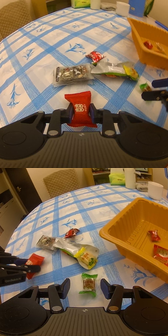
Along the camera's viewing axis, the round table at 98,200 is 0.393 m out.
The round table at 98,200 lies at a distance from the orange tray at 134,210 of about 0.231 m.
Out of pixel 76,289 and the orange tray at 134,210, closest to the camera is pixel 76,289.
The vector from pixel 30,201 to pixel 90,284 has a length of 3.300 m.
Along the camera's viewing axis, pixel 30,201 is 2.415 m out.
